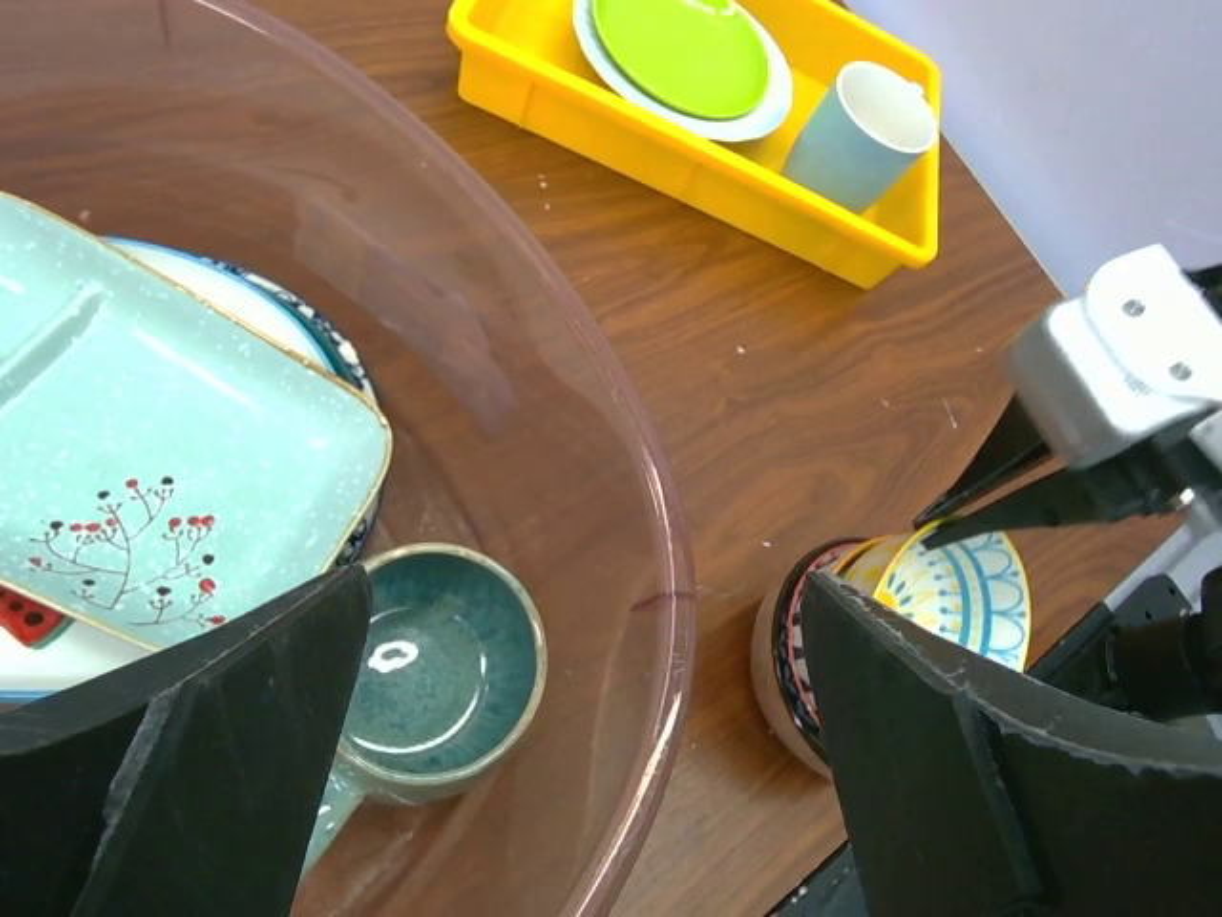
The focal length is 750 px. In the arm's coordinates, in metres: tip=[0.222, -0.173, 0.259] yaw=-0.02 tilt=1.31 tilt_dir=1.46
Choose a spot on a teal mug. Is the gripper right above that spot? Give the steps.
Teal mug: pixel (447, 692)
Going straight down, the gripper lands at: (440, 721)
Gap right in the image ≈ 0.003 m
Gap up in the image ≈ 0.013 m
Image right, in the arm's axes = (cos(yaw), sin(yaw)) = (cos(-0.02), sin(-0.02)) = (1.000, -0.020)
Image up, in the arm's axes = (-sin(yaw), cos(yaw)) = (0.020, 1.000)
Move = gap right × image right + gap up × image up = 0.003 × (1.000, -0.020) + 0.013 × (0.020, 1.000) = (0.003, 0.013) m
New position = tip + move = (0.222, -0.173) + (0.003, 0.013) = (0.225, -0.160) m
Length of the move = √(0.003² + 0.013²) = 0.013 m
Lined up (within 0.02 m)? 0.013 < 0.02, so yes
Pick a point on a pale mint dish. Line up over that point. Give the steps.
Pale mint dish: pixel (155, 419)
Going straight down, the gripper lands at: (440, 721)
Gap right in the image ≈ -0.136 m
Gap up in the image ≈ 0.110 m
Image right, in the arm's axes = (cos(yaw), sin(yaw)) = (cos(-0.02), sin(-0.02)) = (1.000, -0.020)
Image up, in the arm's axes = (-sin(yaw), cos(yaw)) = (0.020, 1.000)
Move = gap right × image right + gap up × image up = -0.136 × (1.000, -0.020) + 0.110 × (0.020, 1.000) = (-0.134, 0.113) m
New position = tip + move = (0.222, -0.173) + (-0.134, 0.113) = (0.088, -0.060) m
Length of the move = √((-0.134)² + 0.113²) = 0.175 m
Lined up already (within 0.02 m)? 0.175 ≥ 0.02, so no
